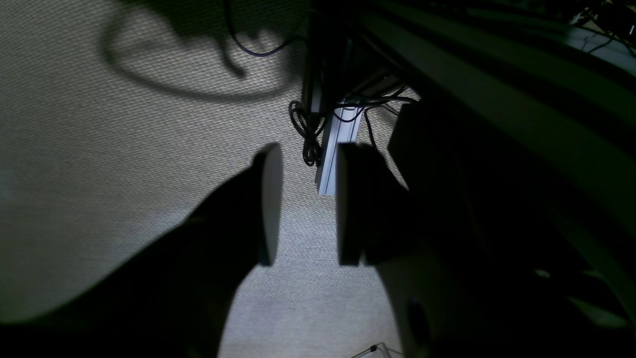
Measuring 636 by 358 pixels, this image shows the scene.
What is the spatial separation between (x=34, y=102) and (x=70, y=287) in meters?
0.62

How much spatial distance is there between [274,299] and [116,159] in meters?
0.63

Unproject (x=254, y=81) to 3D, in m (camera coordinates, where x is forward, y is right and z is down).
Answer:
(0.527, -0.117, -0.178)

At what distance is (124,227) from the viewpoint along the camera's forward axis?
0.72m

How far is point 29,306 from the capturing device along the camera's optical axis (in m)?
0.90

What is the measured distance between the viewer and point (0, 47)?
18.66 inches

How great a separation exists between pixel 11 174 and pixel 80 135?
0.705 feet

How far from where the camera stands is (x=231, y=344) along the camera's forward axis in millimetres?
1109

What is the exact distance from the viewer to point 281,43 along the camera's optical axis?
1.616 ft

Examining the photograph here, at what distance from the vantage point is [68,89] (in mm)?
519

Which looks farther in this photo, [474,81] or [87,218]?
[87,218]

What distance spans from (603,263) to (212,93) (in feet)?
1.84

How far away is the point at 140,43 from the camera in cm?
48.2

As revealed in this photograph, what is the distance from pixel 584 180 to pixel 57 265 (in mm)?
1114

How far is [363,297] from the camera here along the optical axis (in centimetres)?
95.0

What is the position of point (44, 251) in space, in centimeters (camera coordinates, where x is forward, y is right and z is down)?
(75.9, -74.3, 19.6)

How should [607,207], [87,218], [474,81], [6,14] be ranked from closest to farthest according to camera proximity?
1. [607,207]
2. [474,81]
3. [6,14]
4. [87,218]

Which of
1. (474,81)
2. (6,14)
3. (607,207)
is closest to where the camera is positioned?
(607,207)

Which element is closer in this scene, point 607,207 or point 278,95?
point 607,207

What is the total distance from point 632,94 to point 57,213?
95.3 centimetres

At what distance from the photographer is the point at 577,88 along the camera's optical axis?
10.8 cm

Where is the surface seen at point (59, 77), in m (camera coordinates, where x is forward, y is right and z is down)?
(0.507, -0.464, -0.183)
